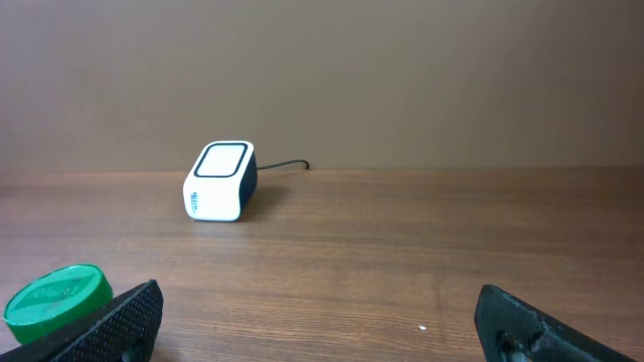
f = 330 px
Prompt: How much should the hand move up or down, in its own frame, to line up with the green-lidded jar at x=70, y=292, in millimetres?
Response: 113 down

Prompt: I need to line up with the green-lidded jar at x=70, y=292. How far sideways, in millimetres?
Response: 194 left

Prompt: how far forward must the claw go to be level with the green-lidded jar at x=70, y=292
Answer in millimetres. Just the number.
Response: 120

